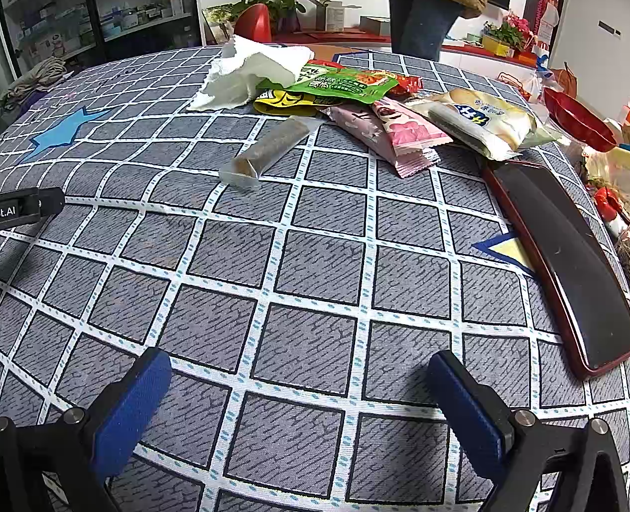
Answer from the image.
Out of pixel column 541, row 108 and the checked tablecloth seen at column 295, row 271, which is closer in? Should be the checked tablecloth seen at column 295, row 271.
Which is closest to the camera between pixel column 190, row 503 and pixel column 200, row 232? Pixel column 190, row 503, by the look of it.
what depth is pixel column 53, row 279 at Approximately 12.2 centimeters.
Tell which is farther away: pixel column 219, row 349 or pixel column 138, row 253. Pixel column 138, row 253 is further.
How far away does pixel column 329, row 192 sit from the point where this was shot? It's about 16.5 centimeters away.
